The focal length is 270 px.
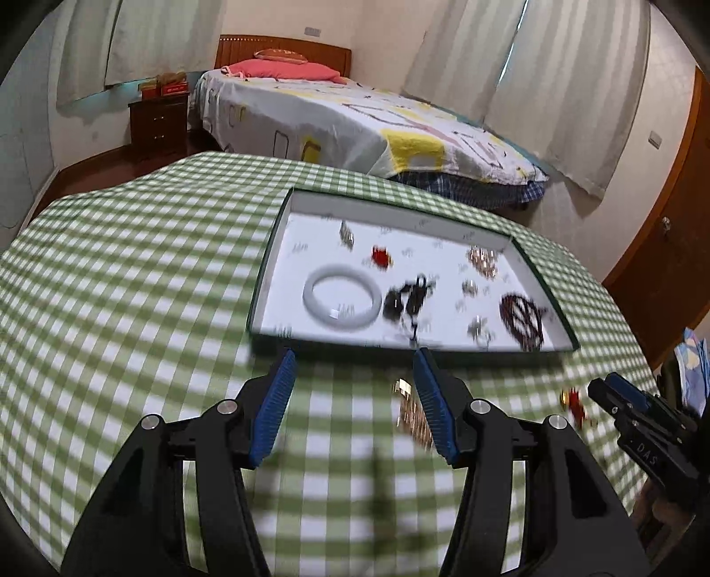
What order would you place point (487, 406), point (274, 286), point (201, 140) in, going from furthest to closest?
1. point (201, 140)
2. point (274, 286)
3. point (487, 406)

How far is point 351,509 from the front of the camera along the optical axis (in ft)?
0.41

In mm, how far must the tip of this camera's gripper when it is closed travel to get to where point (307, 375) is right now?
71

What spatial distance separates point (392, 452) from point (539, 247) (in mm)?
554

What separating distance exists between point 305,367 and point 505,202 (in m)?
1.35

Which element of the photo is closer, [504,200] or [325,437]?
[325,437]

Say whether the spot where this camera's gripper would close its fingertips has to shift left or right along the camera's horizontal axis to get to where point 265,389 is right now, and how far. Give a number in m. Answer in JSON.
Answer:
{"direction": "left", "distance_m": 0.031}

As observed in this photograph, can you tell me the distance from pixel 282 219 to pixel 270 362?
15.5cm

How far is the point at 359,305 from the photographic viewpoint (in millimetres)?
243

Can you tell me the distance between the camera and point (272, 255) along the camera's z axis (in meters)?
0.23

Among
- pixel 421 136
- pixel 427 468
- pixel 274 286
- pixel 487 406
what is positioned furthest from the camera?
pixel 421 136

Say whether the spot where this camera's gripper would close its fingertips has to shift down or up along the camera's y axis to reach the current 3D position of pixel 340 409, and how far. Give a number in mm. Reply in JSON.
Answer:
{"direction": "down", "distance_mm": 49}

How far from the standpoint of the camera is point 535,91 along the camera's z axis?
1075mm

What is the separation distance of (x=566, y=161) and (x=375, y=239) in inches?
64.92

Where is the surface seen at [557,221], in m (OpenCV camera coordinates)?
(1.295, -0.417, 1.371)

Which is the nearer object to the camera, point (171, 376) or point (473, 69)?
point (171, 376)

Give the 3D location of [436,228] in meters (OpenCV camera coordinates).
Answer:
(0.109, -0.079, 0.355)

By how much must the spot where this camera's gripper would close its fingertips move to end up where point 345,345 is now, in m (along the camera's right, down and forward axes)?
(-0.007, 0.003, 0.043)

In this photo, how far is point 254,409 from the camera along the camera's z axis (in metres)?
0.08

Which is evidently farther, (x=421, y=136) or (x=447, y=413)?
(x=421, y=136)

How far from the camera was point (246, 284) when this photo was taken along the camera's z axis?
23.2 centimetres

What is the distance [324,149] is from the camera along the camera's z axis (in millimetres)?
626

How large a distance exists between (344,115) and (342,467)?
26.00 inches

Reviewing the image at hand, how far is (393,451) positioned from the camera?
0.16 m

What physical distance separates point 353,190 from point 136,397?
0.43 meters

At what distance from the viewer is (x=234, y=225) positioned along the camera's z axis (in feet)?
0.94

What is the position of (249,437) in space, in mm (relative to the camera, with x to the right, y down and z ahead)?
(-31, 43, 66)
